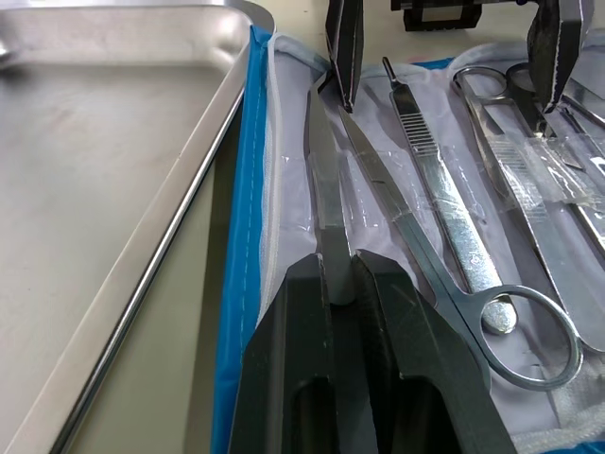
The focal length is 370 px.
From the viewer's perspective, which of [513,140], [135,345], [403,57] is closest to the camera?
[135,345]

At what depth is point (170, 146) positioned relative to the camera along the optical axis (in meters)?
0.17

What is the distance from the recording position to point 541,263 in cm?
10.7

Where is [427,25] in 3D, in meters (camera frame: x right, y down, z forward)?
(0.065, -0.105, 0.195)

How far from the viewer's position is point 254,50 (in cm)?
14.9

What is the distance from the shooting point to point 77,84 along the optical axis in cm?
21.8

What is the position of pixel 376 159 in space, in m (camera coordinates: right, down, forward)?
(0.026, -0.024, 0.135)

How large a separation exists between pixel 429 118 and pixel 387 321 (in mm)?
108

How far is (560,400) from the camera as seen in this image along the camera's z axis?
8.6cm

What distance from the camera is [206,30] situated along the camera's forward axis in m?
0.19

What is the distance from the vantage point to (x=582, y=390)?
0.285 ft

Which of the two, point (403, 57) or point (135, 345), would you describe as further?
point (403, 57)

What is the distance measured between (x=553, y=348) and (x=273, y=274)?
73mm

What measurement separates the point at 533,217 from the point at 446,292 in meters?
0.04

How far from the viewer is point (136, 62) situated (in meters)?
0.21

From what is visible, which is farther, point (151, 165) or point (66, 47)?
point (66, 47)

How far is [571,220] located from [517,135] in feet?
0.14

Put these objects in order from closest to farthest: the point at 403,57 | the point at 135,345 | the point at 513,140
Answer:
the point at 135,345
the point at 513,140
the point at 403,57

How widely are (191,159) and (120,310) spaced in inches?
2.16

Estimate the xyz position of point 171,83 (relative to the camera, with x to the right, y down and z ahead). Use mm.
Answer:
(-72, -77, 203)

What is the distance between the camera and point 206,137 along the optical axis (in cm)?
13.3

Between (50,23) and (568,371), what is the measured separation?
10.89 inches
